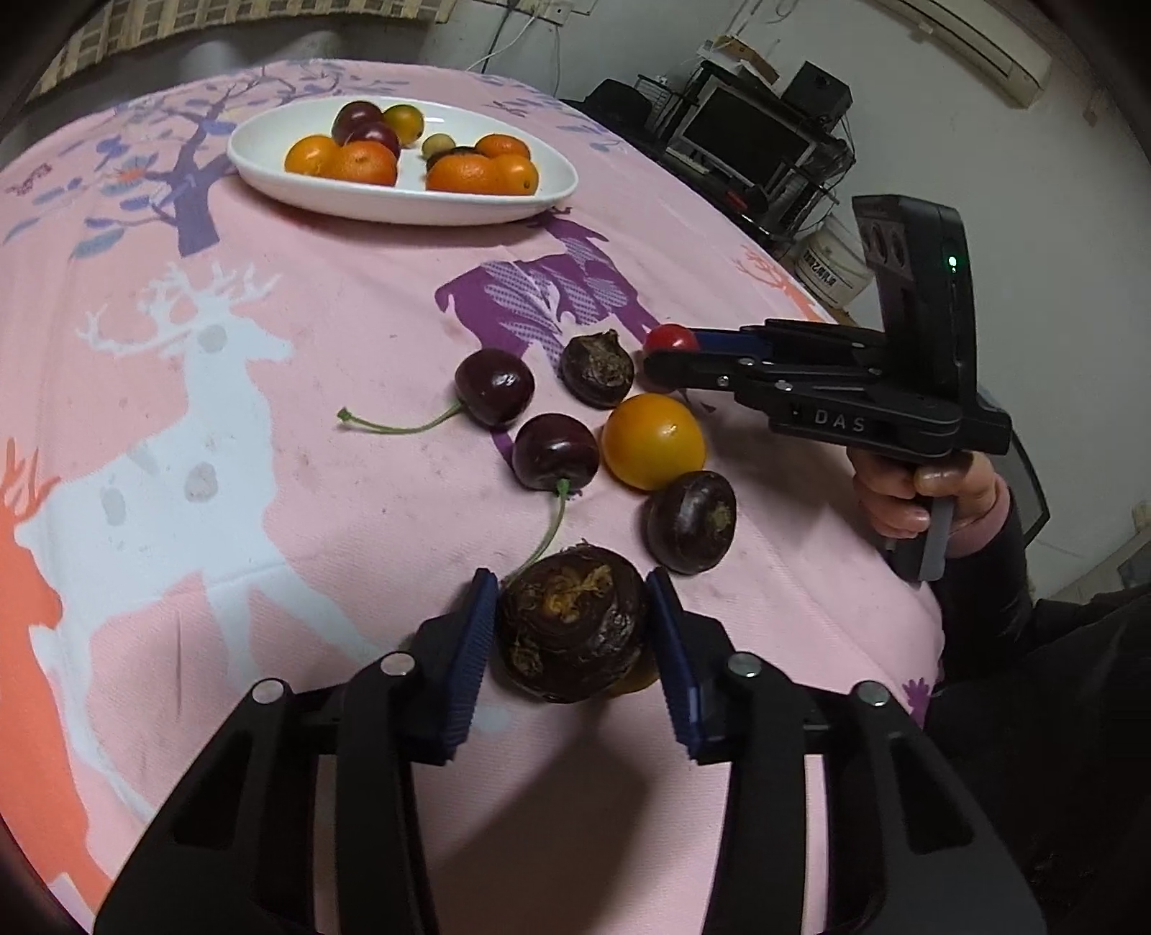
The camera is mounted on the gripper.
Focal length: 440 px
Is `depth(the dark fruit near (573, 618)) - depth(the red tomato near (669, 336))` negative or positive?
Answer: negative
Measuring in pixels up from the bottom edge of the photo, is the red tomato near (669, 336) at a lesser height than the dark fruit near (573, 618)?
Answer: no
